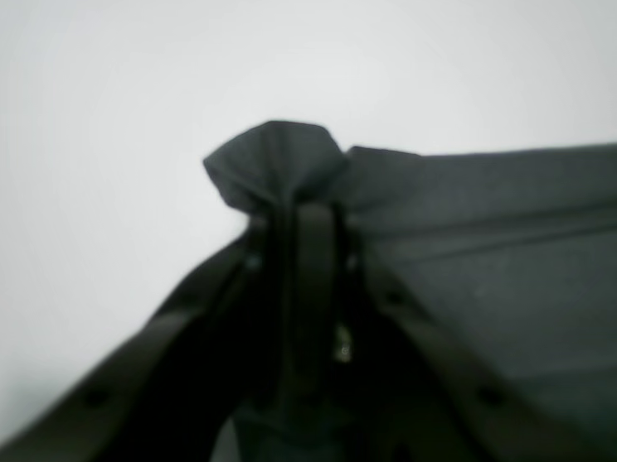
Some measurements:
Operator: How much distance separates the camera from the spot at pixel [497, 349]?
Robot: approx. 133 millimetres
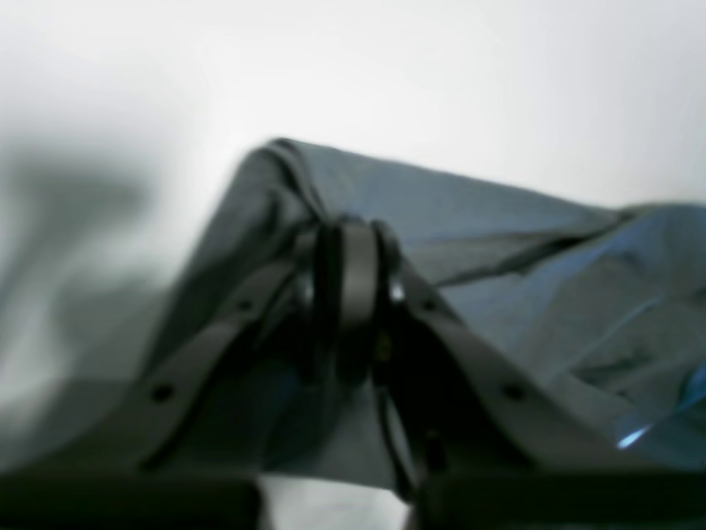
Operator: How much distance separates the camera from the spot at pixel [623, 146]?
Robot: approx. 229 millimetres
